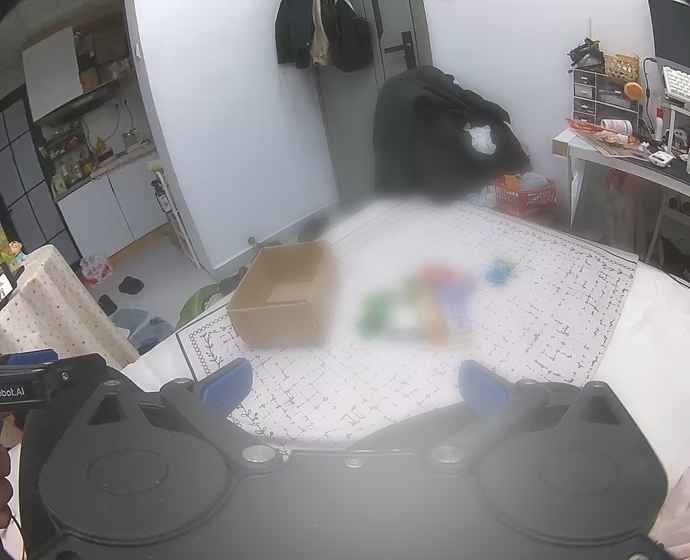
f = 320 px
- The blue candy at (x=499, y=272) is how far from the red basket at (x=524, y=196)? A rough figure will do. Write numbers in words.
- Thirty centimetres
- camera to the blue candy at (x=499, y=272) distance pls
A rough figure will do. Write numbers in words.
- Fifty-six centimetres
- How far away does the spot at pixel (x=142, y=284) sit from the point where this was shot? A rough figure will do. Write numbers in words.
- One hundred seventy-two centimetres
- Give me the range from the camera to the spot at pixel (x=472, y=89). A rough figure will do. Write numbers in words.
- One hundred two centimetres
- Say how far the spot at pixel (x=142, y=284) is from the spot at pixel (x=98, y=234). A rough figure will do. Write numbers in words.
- Eighty-two centimetres
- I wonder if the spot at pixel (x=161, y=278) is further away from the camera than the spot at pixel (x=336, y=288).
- Yes
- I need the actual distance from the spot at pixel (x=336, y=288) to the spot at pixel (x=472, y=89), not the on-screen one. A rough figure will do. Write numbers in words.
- Ninety-eight centimetres
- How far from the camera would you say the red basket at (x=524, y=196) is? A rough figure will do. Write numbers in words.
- Seventy-two centimetres
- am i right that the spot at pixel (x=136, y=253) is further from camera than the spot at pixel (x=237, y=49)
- Yes
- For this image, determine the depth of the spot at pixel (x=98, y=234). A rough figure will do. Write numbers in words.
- One hundred ninety-three centimetres
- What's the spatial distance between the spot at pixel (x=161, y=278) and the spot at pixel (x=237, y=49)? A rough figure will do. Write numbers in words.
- One hundred forty centimetres
